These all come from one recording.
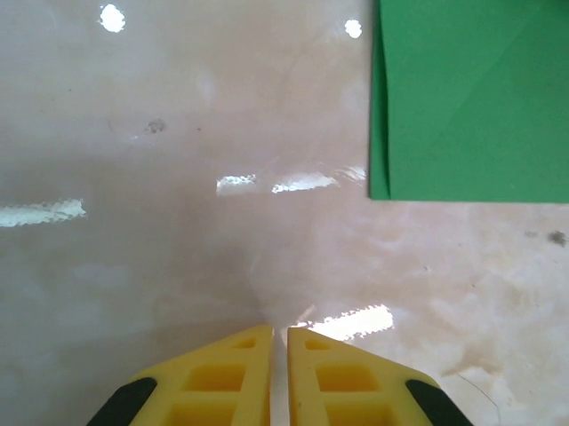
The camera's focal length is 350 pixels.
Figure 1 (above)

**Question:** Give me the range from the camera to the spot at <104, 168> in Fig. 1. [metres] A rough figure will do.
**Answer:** Approximately 0.08 m

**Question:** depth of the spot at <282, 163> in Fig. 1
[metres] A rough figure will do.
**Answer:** Approximately 0.10 m

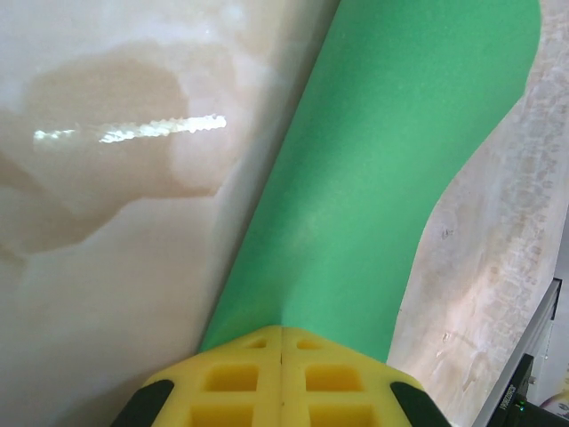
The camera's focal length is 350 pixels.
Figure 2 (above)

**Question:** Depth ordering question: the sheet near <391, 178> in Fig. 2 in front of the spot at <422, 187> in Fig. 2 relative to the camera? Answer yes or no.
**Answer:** Yes

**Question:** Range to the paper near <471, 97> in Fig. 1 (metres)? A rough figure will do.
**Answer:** Approximately 0.12 m

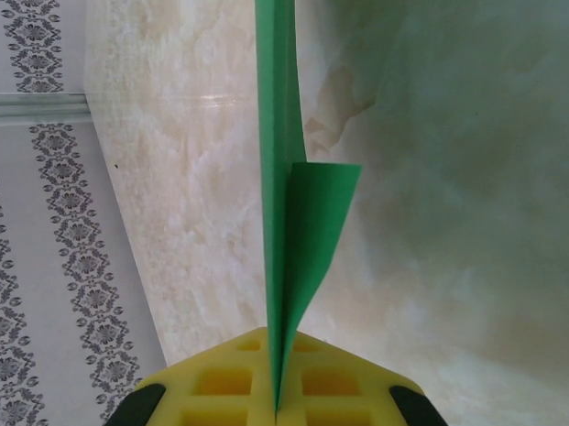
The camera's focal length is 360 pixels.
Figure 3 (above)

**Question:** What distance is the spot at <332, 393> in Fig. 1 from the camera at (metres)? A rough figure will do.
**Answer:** Approximately 0.06 m

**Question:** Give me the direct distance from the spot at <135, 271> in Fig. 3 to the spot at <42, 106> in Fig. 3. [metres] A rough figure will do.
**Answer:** Approximately 0.30 m

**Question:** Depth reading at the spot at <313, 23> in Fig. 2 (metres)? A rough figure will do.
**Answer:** Approximately 0.08 m

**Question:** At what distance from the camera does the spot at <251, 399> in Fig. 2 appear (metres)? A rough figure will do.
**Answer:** Approximately 0.06 m

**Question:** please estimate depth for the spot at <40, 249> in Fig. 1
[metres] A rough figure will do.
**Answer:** Approximately 0.08 m

